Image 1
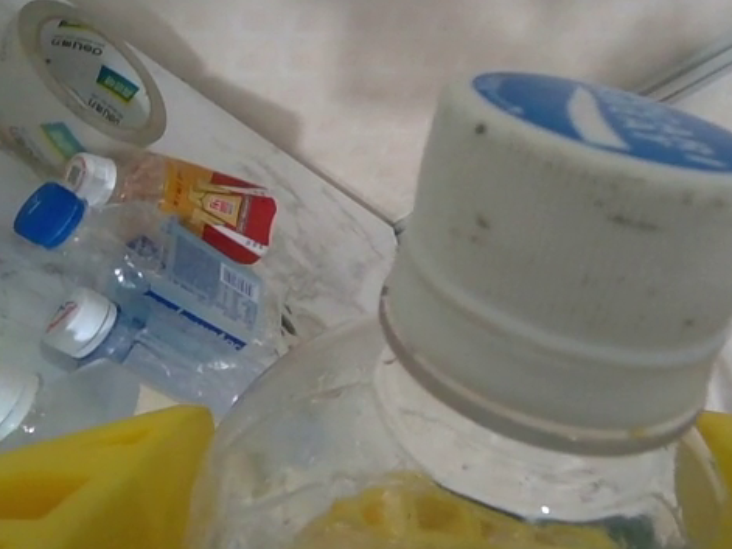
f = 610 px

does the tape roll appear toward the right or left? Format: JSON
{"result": "left"}
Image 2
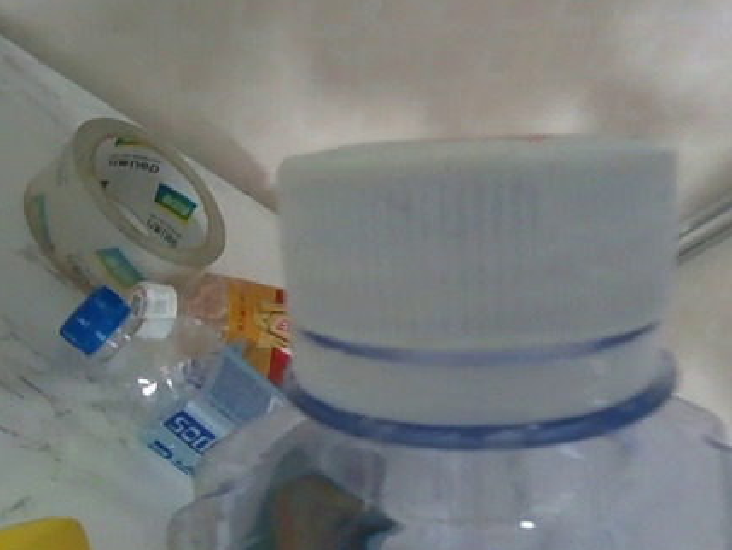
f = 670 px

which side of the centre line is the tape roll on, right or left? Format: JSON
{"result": "left"}
